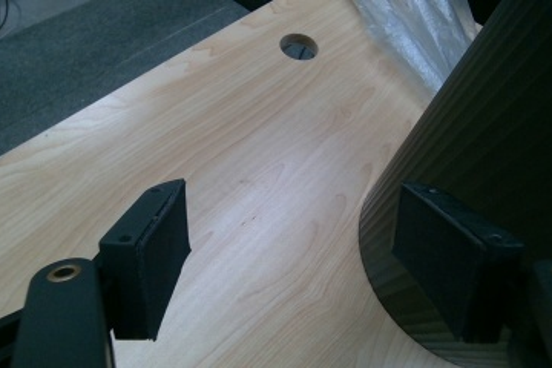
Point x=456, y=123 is 156 mm above the table.
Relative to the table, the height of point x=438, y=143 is 138 mm.
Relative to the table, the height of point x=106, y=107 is 0 mm.
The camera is 280 mm above the table.
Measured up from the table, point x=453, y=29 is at 45 mm.
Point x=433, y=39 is 35 mm above the table.
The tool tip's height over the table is 178 mm.
